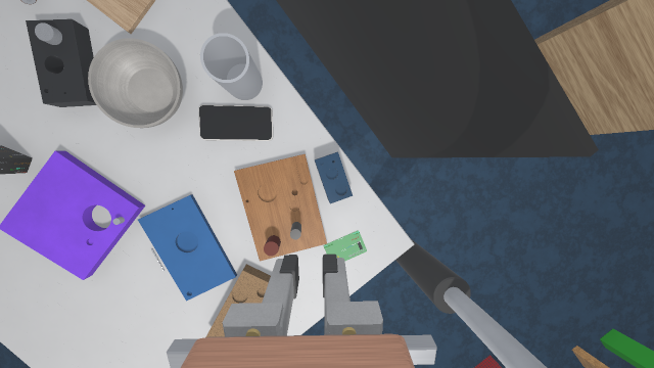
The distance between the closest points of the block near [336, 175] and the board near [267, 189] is 15 millimetres.
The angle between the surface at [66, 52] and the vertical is 90 deg.
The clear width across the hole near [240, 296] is 32 millimetres.
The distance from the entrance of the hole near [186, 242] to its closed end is 7 millimetres.
